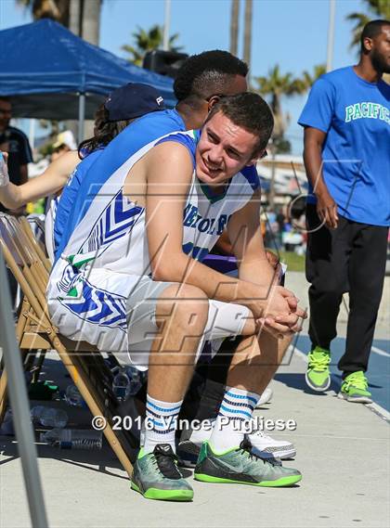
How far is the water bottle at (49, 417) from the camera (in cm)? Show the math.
Edges: (31, 414), (67, 419)
True size ≈ 16.3 cm
Size in the image = √((67 - 31)² + (419 - 414)²) = 36 px
Focal length ≈ 1060 px
Depth = focal length × true size / size in the image = 1060 × 16.3 / 36 = 479.9 cm
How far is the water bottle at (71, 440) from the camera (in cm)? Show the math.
Edges: (40, 437), (102, 440)
True size ≈ 25.9 cm
Size in the image = √((102 - 40)² + (440 - 437)²) = 62 px
Depth = focal length × true size / size in the image = 1060 × 25.9 / 62 = 442.8 cm
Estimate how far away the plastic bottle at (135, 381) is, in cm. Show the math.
Edges: (134, 366), (134, 395)
True size ≈ 13.6 cm
Size in the image = 395 - 366 = 29 px
Depth = focal length × true size / size in the image = 1060 × 13.6 / 29 = 497.1 cm
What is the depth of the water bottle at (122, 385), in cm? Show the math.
Edges: (120, 369), (120, 401)
True size ≈ 15.1 cm
Size in the image = 401 - 369 = 32 px
Depth = focal length × true size / size in the image = 1060 × 15.1 / 32 = 500.2 cm
